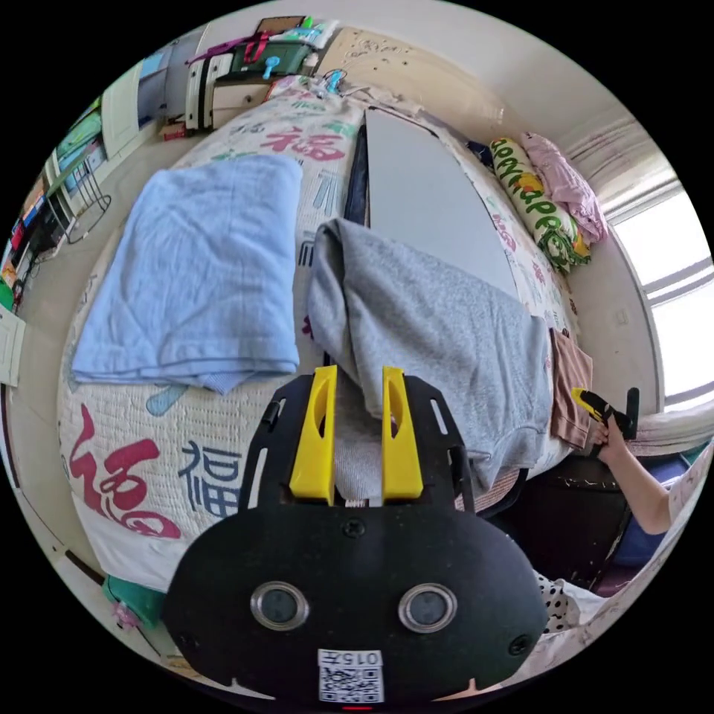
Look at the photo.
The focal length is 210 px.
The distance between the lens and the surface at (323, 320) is 27.8 centimeters.
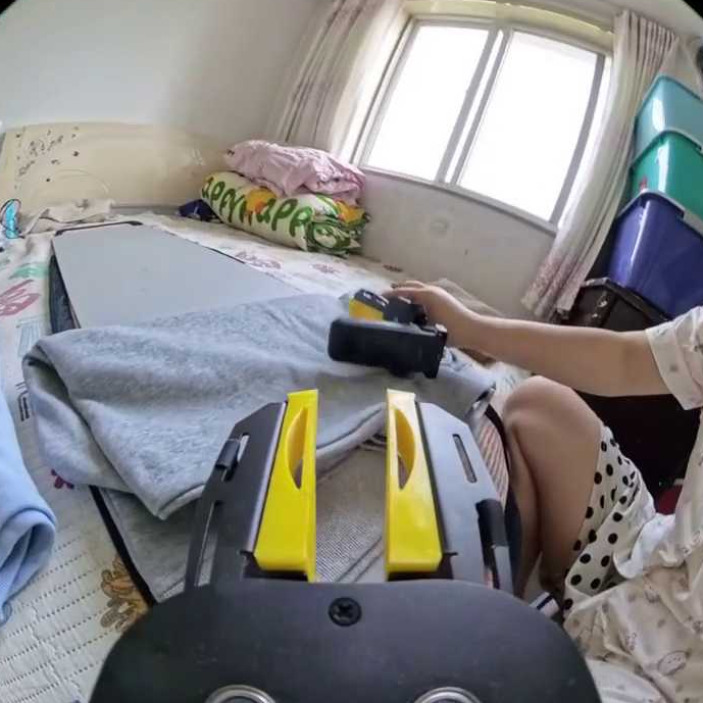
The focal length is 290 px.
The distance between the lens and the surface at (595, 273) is 105.0 centimeters.
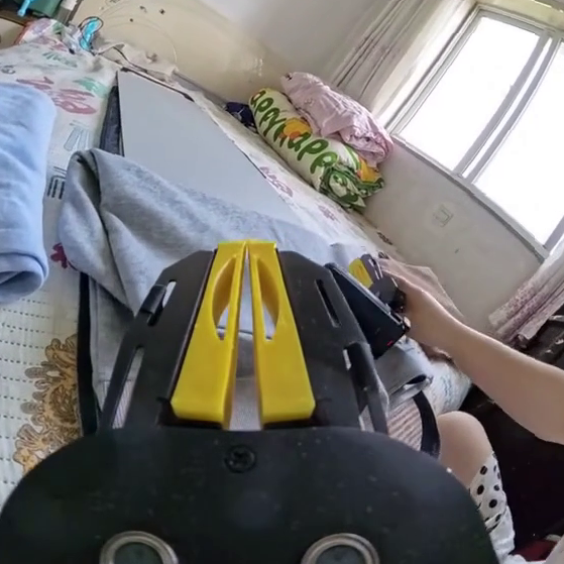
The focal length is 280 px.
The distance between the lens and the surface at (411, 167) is 188.1 centimeters.
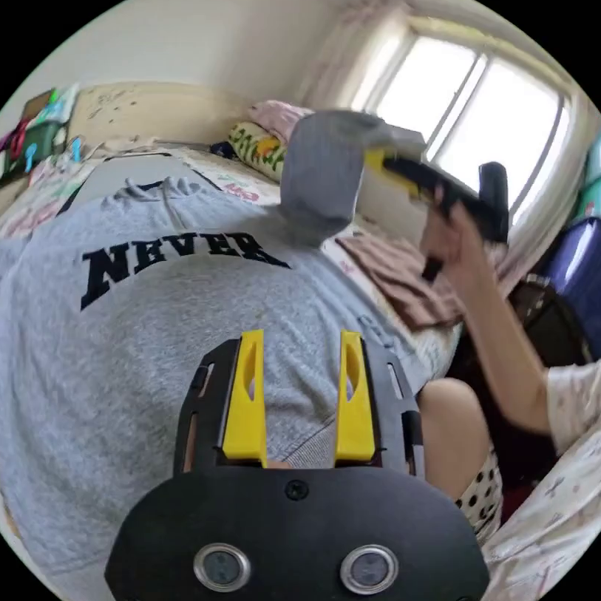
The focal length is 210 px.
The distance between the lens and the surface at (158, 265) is 30.8 centimeters.
